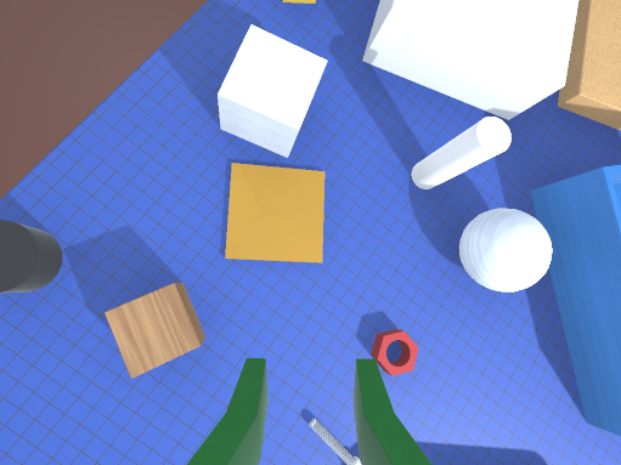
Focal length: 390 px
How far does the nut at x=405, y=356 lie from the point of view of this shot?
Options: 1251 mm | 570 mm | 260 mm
260 mm
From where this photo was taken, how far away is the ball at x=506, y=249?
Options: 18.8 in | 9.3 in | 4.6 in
9.3 in
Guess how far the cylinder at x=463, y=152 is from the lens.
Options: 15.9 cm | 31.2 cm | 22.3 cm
22.3 cm
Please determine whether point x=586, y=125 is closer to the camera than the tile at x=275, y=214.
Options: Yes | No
No
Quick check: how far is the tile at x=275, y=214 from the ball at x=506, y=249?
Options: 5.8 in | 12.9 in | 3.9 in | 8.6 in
5.8 in
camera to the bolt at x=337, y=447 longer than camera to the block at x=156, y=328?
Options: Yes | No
Yes
